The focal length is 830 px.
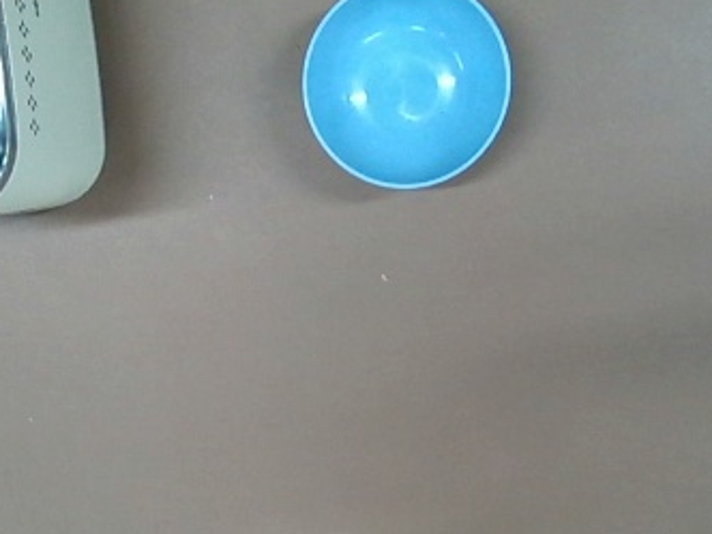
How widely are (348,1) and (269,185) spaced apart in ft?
0.460

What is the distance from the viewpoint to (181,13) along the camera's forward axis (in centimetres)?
60.1

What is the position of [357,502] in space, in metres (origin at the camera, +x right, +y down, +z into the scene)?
(0.001, 0.184, 0.638)

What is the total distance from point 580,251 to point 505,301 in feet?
0.212

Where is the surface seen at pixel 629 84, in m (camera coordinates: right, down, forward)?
(0.192, -0.127, 0.599)

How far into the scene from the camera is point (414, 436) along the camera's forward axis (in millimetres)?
631

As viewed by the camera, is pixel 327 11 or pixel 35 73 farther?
pixel 327 11

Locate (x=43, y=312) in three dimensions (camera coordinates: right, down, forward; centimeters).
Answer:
(-23.8, 3.5, 62.7)

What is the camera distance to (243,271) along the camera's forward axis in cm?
62.0

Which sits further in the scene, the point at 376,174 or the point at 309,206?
the point at 309,206

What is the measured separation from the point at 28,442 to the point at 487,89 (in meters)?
0.436

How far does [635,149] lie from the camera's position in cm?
60.3

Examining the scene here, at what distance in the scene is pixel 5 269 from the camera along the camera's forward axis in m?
0.623

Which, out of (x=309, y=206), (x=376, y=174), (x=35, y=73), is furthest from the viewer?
(x=309, y=206)

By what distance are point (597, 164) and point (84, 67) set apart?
361 millimetres

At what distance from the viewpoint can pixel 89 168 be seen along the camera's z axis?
568mm

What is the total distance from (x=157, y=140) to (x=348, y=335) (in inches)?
7.88

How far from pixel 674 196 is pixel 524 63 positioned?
0.472 ft

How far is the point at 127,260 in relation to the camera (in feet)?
2.036

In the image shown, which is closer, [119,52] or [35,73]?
[35,73]

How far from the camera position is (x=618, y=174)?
60.6cm

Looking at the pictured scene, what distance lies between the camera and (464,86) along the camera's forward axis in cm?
57.5

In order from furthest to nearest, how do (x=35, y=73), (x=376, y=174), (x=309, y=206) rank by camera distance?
1. (x=309, y=206)
2. (x=376, y=174)
3. (x=35, y=73)
